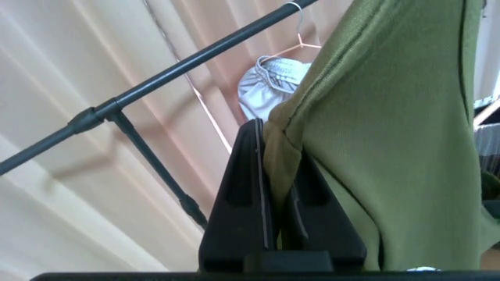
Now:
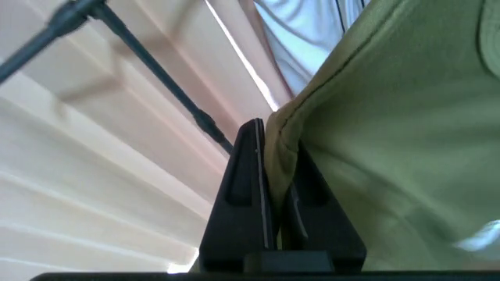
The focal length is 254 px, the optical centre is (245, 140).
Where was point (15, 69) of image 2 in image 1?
[24, 154]
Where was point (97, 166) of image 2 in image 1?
[70, 239]
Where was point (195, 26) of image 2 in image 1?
[189, 119]
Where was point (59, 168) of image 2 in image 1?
[29, 241]
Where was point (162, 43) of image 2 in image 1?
[157, 130]
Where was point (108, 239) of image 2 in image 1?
out of view
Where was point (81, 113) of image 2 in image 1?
[70, 189]
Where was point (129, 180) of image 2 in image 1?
[100, 254]
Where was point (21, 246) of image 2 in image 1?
out of view
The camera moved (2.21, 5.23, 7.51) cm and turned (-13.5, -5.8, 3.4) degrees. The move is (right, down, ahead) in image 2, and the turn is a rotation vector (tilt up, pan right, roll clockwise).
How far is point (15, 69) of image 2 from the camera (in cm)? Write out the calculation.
Same point in image 1: (24, 154)
Lens distortion: small
With the camera's turn undone = (24, 154) rotated by (13.5, 5.8, -3.4) degrees = (63, 106)
Disparity in x = 63 - 15 = 48 px
Pixels from centre = 63 - 245 = -182 px
Depth = (focal length * move right - pixels from centre * move ahead) / disparity = (254 * 2.21 - (-182) * 7.51) / 48 = (561.34 - (-1366.82)) / 48 = 1928.16 / 48 = 40.2 cm
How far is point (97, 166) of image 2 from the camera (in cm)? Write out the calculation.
Same point in image 1: (70, 239)
Lens distortion: small
With the camera's turn undone = (70, 239) rotated by (13.5, 5.8, -3.4) degrees = (118, 179)
Disparity in x = 118 - 97 = 21 px
Pixels from centre = 118 - 245 = -127 px
Depth = (focal length * move right - pixels from centre * move ahead) / disparity = (254 * 2.21 - (-127) * 7.51) / 21 = (561.34 - (-953.77)) / 21 = 1515.11 / 21 = 72.1 cm
